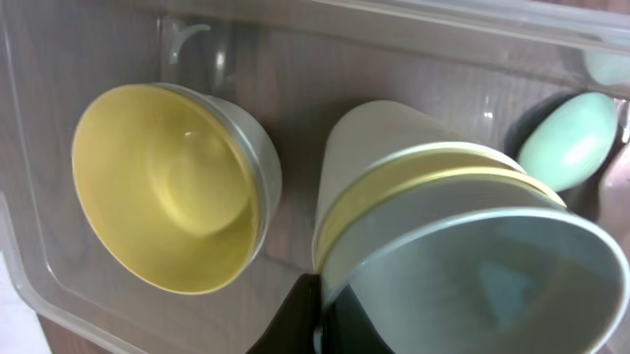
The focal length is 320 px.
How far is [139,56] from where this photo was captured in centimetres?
22.6

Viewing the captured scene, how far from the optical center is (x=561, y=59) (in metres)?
0.150

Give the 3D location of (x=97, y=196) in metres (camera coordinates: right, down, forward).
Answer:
(-0.134, 0.011, 0.194)

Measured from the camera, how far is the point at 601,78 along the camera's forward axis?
14.7 cm

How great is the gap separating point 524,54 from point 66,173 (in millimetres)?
361

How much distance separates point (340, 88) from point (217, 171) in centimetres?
10.2

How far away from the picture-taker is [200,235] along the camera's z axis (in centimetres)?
22.7

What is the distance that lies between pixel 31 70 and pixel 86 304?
242 mm

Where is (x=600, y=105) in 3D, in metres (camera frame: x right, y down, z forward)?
(0.134, -0.034, 0.149)

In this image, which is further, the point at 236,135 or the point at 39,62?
the point at 39,62

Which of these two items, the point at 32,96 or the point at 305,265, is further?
the point at 32,96

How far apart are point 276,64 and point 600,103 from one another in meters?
0.169

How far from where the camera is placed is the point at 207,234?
22.7 cm

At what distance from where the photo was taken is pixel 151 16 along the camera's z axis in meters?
0.213

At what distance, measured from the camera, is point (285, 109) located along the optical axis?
0.202 m

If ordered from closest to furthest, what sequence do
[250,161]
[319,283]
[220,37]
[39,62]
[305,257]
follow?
[319,283] → [250,161] → [220,37] → [305,257] → [39,62]

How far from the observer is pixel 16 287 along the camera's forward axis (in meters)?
0.373

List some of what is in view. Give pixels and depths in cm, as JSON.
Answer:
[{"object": "yellow bowl", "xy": [162, 187], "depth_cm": 22.4}, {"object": "spoon", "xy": [568, 138], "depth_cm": 15.4}]
